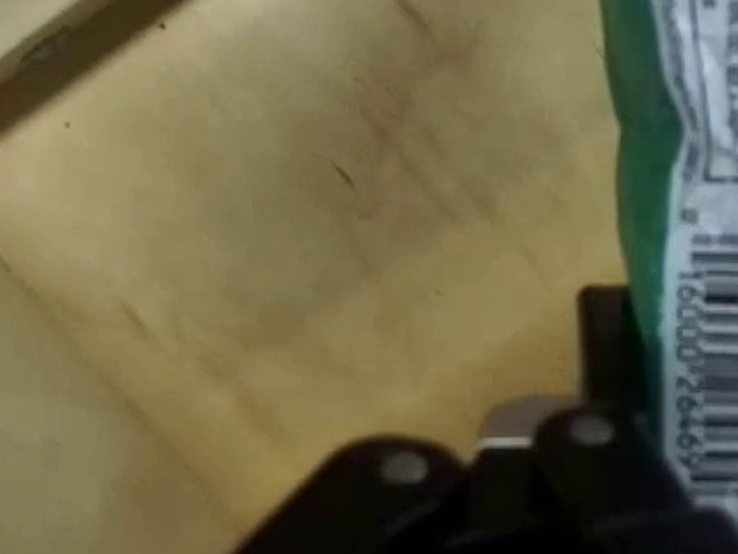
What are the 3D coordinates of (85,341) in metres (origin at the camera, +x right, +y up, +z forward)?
(-0.075, -0.017, 0.354)

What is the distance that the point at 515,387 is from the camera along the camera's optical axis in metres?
0.35

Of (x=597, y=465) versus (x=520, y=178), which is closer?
(x=597, y=465)

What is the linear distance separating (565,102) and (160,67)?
10.3cm

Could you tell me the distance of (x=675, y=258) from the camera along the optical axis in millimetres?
141

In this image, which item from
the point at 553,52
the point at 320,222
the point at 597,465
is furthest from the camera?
the point at 320,222

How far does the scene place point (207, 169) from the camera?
33.4cm

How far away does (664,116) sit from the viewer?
0.456ft

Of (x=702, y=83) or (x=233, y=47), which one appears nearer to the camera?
(x=702, y=83)

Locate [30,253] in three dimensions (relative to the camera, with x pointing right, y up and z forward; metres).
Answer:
(-0.088, 0.007, 0.347)

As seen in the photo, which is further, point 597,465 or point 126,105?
point 126,105

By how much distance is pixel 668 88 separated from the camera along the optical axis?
0.452 ft

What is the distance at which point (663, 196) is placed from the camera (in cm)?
14.1

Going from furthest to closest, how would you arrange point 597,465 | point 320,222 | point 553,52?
1. point 320,222
2. point 553,52
3. point 597,465

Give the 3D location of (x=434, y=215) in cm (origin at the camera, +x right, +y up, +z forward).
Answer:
(1.8, 1.6, 33.4)

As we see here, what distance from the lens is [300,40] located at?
1.052 feet

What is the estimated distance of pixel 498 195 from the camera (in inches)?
13.01

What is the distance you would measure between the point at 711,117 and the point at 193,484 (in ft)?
0.83

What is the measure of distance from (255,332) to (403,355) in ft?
0.13

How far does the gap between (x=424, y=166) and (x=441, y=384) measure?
6.3 centimetres

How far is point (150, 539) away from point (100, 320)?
61 millimetres

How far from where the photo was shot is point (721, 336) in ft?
0.46

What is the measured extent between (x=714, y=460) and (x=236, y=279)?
0.705ft
